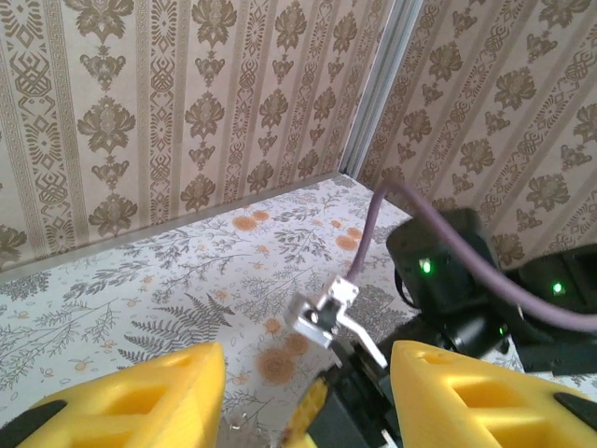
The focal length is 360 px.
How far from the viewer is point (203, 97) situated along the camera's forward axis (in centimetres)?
52.6

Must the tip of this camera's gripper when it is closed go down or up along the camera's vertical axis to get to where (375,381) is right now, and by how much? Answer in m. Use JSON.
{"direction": "down", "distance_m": 0.076}

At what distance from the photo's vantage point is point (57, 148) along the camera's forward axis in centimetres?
42.2

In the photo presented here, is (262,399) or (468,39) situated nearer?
(262,399)

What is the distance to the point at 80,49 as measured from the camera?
0.385 m

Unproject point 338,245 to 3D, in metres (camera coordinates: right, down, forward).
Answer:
(0.064, 0.036, 0.638)

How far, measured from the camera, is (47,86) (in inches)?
15.03

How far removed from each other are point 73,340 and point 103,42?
32.5 centimetres

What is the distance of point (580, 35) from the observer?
56.6cm

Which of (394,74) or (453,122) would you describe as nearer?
(453,122)

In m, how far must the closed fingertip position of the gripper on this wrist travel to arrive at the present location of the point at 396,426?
0.193

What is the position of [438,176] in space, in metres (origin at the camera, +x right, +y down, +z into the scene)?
(0.297, -0.103, 0.785)

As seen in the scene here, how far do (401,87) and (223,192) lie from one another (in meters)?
0.448

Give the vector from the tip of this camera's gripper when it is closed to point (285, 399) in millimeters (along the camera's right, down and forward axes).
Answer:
(-19, 154, 297)

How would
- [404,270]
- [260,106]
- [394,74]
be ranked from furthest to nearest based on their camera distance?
[394,74] → [260,106] → [404,270]

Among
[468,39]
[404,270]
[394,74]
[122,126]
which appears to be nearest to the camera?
[404,270]

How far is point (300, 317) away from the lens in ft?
0.885

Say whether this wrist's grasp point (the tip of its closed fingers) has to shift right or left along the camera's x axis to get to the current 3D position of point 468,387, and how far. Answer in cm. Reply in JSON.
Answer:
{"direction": "right", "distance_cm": 3.1}

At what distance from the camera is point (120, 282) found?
460 millimetres

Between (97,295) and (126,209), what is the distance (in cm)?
14.8

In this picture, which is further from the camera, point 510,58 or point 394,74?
point 394,74

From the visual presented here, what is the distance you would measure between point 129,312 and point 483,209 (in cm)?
66.9

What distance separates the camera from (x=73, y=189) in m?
0.462

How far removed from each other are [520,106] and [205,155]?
0.560 metres

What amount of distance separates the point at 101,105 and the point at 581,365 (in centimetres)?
52.1

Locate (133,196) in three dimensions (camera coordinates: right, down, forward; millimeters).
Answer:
(-247, -41, 533)

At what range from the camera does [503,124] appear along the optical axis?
672 mm
